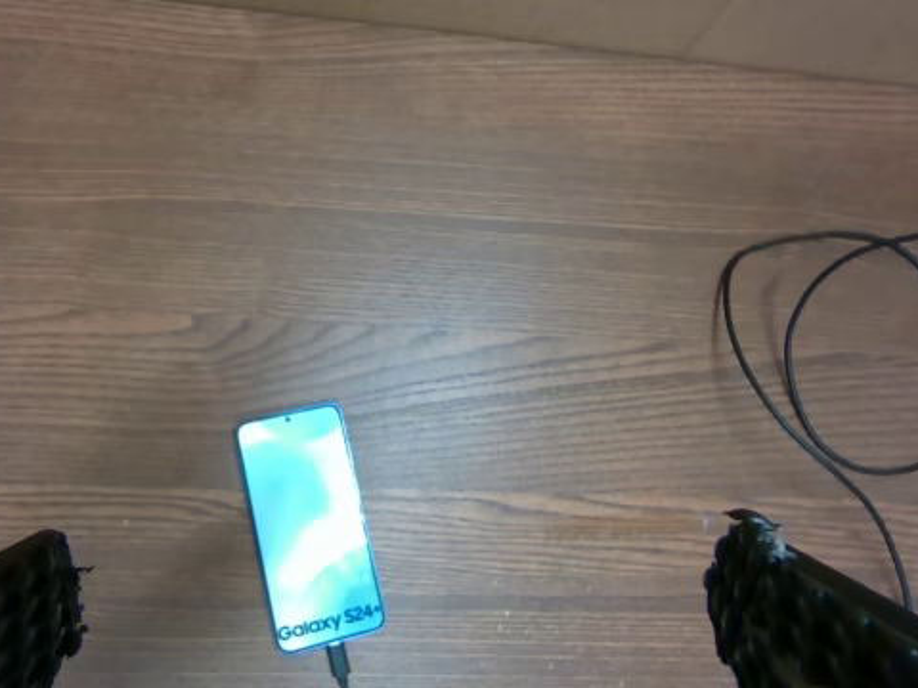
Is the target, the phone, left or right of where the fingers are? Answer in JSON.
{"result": "left"}
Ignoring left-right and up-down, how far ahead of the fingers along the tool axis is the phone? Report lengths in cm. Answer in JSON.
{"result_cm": 25.1}
